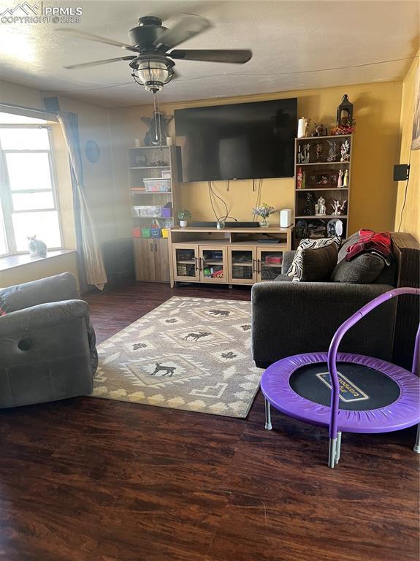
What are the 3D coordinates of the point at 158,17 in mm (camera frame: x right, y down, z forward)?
(-333, -1689, 2498)

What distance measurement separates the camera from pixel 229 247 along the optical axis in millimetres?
4938

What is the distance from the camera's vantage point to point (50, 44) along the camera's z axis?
2.90 m

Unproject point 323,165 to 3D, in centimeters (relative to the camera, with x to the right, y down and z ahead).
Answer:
(140, -142, 482)

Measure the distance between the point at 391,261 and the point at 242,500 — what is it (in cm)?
174

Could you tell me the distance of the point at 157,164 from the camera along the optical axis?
538 centimetres

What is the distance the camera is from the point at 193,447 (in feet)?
6.65

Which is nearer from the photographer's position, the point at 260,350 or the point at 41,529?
the point at 41,529

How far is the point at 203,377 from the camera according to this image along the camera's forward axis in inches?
109

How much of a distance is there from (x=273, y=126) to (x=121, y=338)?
319 cm

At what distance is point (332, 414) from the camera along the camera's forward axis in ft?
5.77

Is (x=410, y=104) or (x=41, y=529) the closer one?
(x=41, y=529)

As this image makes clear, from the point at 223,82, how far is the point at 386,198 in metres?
2.35

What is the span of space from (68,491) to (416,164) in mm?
3403

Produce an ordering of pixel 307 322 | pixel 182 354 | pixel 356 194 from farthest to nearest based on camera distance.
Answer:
pixel 356 194
pixel 182 354
pixel 307 322

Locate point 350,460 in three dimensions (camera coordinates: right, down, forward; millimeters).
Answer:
(685, 875, 1893)

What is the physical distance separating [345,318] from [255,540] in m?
1.46

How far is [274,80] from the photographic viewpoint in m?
4.26

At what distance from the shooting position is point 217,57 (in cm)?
249

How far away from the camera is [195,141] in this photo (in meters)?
5.21

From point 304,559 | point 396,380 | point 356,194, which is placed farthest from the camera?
point 356,194

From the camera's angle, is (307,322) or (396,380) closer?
(396,380)

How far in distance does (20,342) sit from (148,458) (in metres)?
1.05
